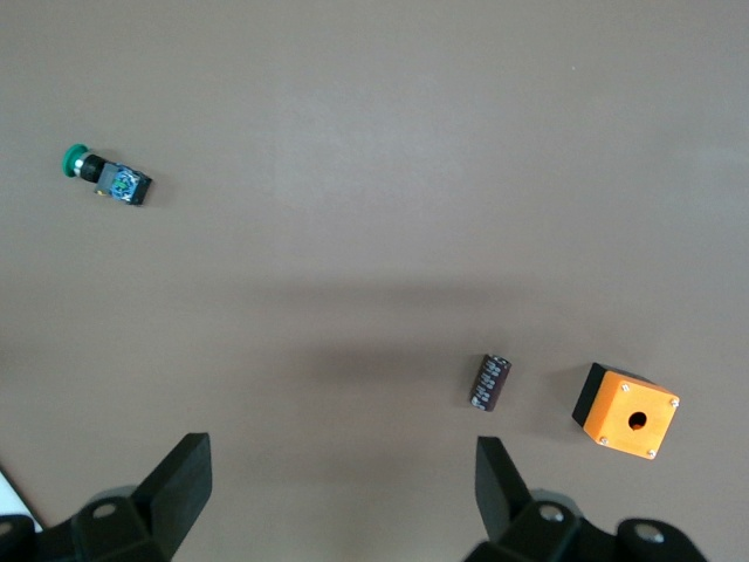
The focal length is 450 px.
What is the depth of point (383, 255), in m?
0.525
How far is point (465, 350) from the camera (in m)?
0.545
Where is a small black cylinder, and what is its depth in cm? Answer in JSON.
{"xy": [490, 382], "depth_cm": 52.5}
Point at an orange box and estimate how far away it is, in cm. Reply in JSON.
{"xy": [627, 411], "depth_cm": 49.4}
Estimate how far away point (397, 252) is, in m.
0.525
